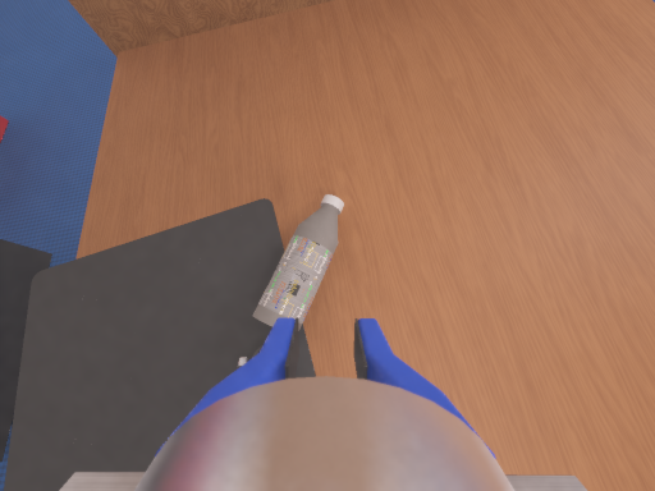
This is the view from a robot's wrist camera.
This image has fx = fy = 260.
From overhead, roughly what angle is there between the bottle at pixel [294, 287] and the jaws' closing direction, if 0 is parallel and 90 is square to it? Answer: About 67°
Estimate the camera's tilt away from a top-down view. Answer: About 21°
